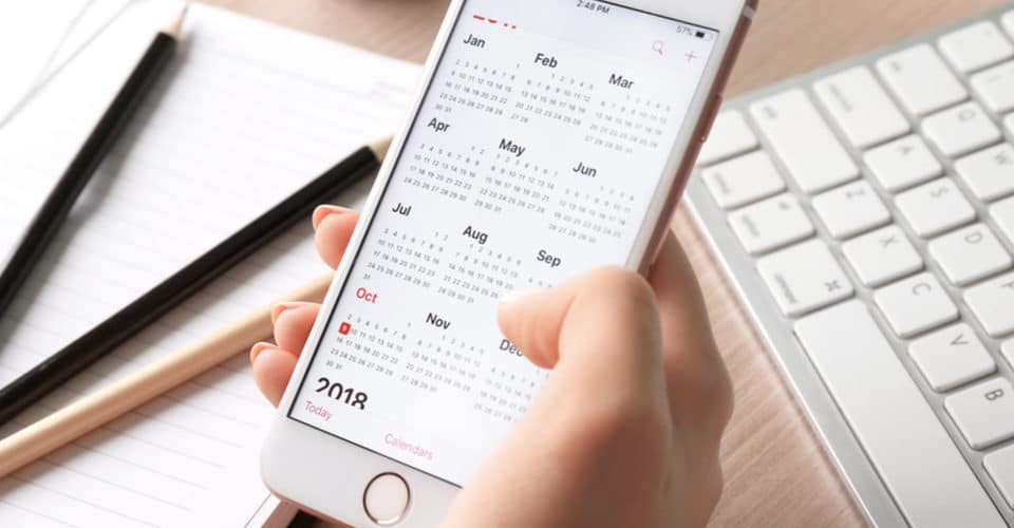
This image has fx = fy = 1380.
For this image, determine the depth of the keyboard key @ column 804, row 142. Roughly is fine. approximately 18 inches
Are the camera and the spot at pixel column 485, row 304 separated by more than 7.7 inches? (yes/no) yes
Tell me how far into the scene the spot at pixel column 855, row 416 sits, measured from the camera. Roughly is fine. approximately 16 inches
